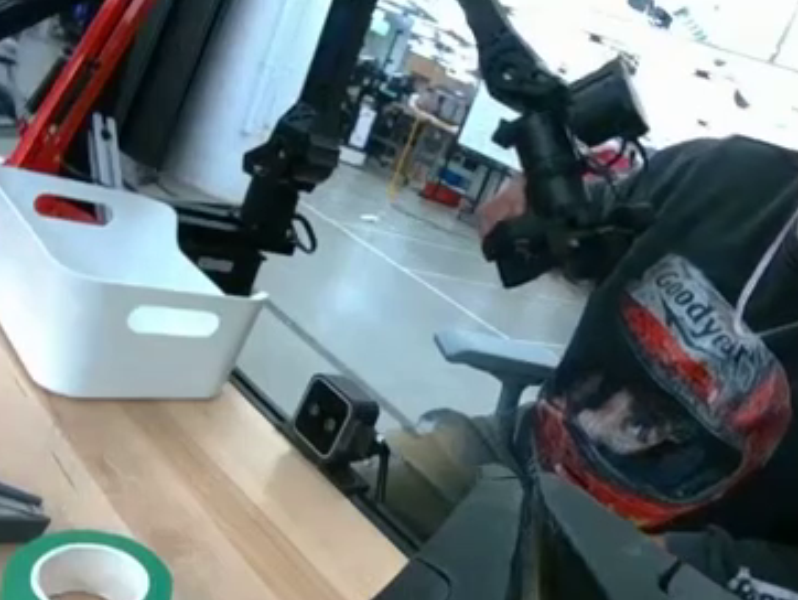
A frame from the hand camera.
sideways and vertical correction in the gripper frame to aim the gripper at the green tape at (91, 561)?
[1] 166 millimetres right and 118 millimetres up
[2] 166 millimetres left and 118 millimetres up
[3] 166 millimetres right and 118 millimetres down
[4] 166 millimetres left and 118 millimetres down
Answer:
4
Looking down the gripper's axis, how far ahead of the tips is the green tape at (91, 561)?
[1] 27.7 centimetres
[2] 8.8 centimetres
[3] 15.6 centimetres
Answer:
3
